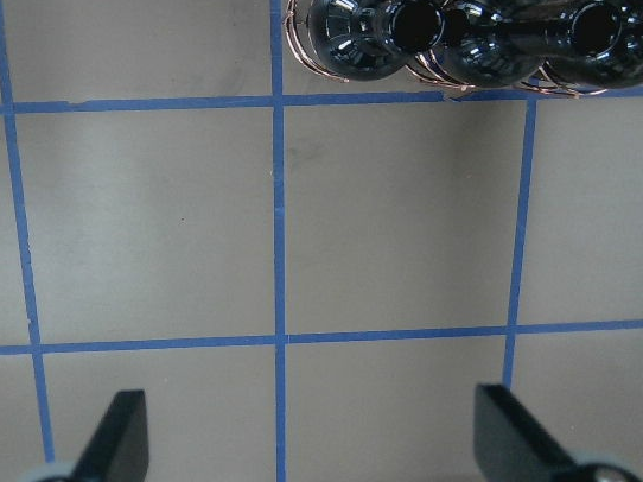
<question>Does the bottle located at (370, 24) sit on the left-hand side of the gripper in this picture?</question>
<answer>no</answer>
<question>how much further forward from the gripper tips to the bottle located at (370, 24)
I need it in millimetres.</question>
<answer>159 millimetres</answer>
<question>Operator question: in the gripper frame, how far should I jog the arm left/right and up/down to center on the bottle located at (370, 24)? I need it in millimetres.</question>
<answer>44 millimetres right; 139 millimetres up</answer>
